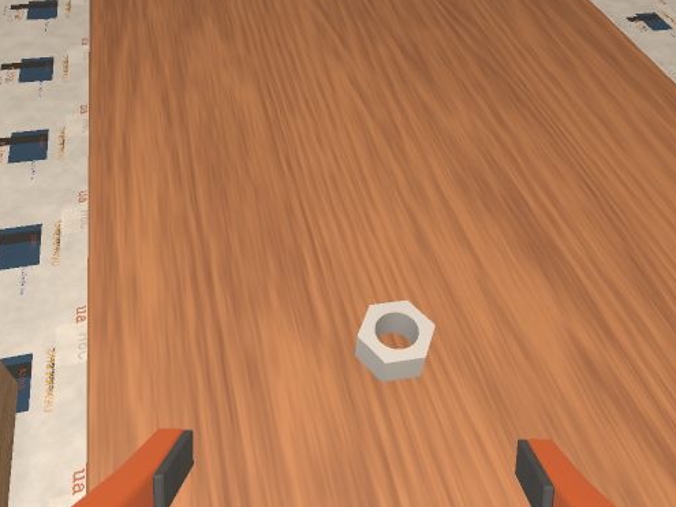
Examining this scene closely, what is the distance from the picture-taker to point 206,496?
0.920 ft

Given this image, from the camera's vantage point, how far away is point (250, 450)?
0.296m

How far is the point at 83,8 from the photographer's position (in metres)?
2.167

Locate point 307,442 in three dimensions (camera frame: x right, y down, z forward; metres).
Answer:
(-0.015, 0.096, 0.300)

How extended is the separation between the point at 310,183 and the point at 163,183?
0.102 metres

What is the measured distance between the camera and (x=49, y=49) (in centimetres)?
198.6

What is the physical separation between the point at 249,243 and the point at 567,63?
36.3 centimetres

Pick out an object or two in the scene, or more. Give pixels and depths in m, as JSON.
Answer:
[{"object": "nut", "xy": [400, 324], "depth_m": 0.339}]

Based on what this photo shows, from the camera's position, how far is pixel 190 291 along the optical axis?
36.0 centimetres

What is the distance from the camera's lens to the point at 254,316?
350mm

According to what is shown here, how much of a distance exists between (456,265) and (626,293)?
11.0 cm

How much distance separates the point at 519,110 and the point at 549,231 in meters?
0.142

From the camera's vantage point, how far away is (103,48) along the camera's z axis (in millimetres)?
530

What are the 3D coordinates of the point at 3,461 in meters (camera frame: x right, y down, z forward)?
(-0.587, 0.365, 1.058)

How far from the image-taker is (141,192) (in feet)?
1.361
